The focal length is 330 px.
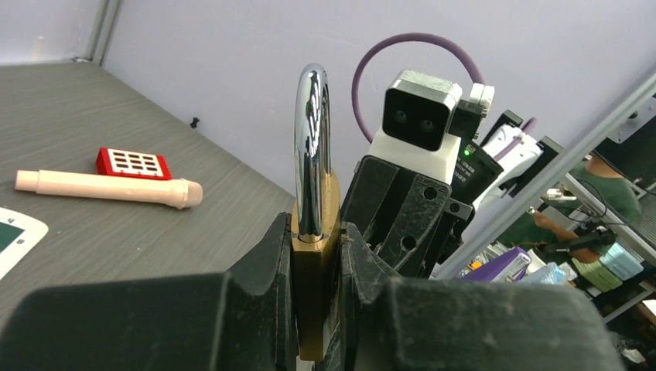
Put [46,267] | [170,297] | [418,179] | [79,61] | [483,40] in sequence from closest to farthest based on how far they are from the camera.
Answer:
1. [170,297]
2. [418,179]
3. [46,267]
4. [483,40]
5. [79,61]

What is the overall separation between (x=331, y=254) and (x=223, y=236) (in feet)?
1.625

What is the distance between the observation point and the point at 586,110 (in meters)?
0.692

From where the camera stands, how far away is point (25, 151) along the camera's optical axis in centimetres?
47.4

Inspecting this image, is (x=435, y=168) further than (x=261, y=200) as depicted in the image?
No

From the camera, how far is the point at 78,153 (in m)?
0.526

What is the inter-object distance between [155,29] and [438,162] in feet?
2.580

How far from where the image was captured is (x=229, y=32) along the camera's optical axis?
2.407 feet

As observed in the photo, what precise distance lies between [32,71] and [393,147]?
2.405 feet

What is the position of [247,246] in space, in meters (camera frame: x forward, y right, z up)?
(0.577, -0.140, -0.105)

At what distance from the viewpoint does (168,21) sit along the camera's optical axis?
741 mm

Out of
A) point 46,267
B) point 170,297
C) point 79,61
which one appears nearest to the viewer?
point 170,297

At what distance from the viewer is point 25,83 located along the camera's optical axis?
0.581m

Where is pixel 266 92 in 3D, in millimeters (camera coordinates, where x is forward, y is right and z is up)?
(773, -142, 218)

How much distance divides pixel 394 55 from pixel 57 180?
0.623 metres

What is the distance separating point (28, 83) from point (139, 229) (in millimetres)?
369

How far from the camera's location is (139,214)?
502 millimetres

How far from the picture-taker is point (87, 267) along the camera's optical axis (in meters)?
0.397

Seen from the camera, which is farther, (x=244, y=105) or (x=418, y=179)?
(x=244, y=105)

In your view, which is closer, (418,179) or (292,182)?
(418,179)

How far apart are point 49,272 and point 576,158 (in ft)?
3.036

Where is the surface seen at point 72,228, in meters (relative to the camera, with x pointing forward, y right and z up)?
(0.424, -0.328, -0.054)

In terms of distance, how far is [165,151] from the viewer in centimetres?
65.7
